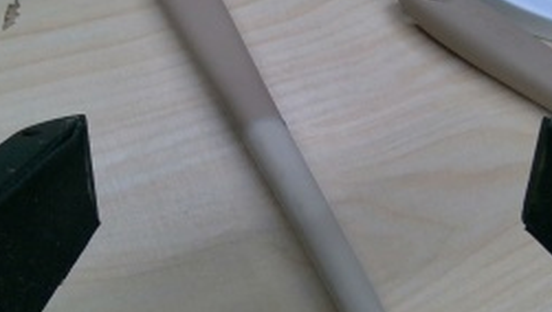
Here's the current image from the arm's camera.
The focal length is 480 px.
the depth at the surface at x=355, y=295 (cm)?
15.4 cm.
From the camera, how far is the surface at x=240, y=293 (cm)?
16.3 cm.
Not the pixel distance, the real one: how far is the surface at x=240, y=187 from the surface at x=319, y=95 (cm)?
4.9 cm.
